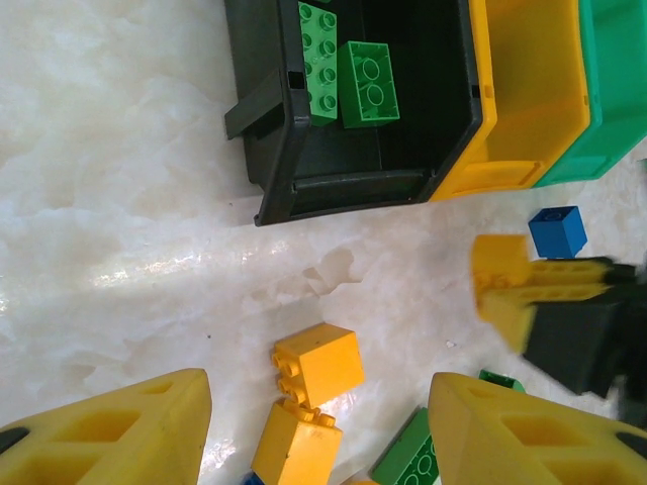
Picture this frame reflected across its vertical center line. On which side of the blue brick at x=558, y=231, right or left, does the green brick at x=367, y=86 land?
right
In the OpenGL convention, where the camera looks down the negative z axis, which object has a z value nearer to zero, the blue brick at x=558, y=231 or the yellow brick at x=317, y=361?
the yellow brick
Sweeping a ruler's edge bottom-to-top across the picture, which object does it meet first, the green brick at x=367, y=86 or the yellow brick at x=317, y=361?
the yellow brick
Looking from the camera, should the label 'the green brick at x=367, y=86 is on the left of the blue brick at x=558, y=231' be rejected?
no
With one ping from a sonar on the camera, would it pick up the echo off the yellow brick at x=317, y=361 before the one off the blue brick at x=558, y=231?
yes
